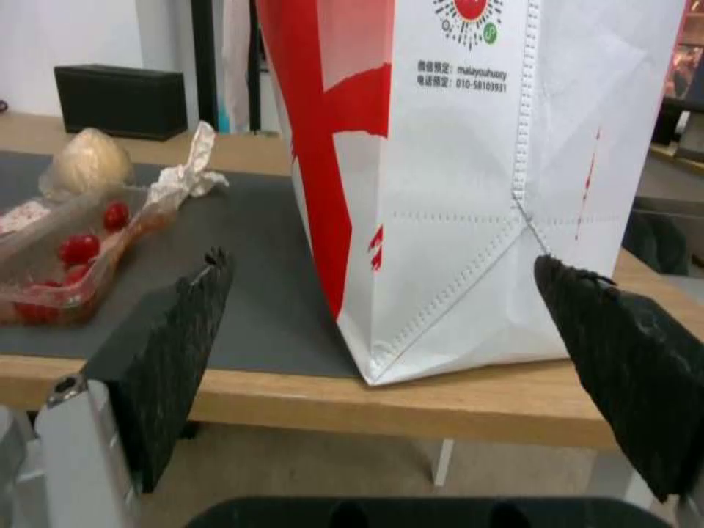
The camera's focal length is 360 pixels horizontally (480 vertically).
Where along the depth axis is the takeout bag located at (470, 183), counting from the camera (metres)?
0.250
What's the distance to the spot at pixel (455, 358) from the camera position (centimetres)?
29.0
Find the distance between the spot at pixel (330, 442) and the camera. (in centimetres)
119.9
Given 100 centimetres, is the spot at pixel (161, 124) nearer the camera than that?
yep
